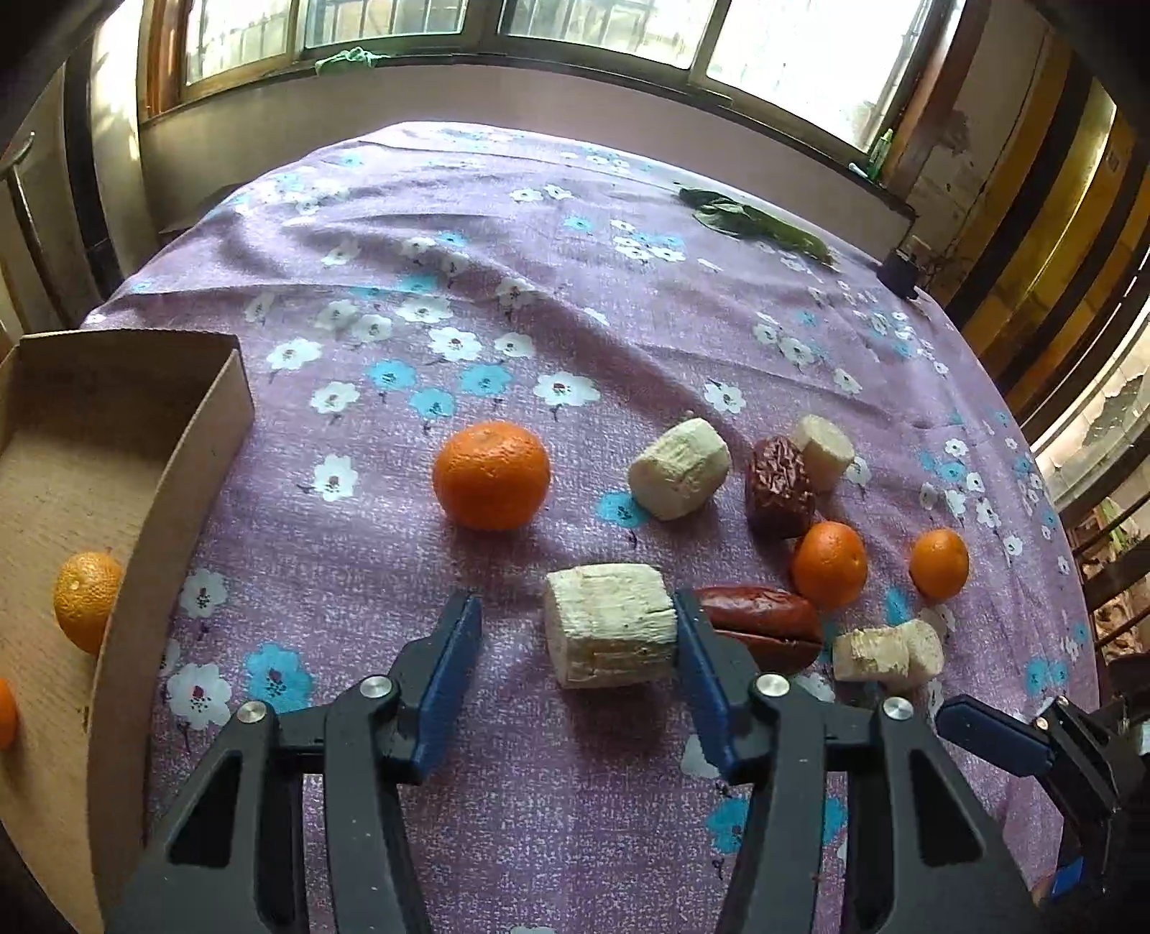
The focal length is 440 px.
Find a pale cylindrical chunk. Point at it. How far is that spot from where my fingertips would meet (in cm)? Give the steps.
Where the fingertips would meet: pixel (573, 600), depth ≈ 13.1 cm
Pale cylindrical chunk: pixel (681, 471), depth ≈ 14.6 cm
Ahead = object depth - fingertip depth = 14.6 - 13.1 = 1.5 cm
Right of the fingertips ≈ 3.6 cm
Down from the fingertips ≈ -3.9 cm
Total distance = √(ahead² + right² + down²) = √(1.5² + 3.6² + (-3.9)²) = 5.5 cm
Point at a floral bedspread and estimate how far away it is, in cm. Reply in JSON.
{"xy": [413, 283], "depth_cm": 21.3}
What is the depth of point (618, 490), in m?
0.17
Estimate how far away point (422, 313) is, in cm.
20.1
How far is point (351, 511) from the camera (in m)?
0.14
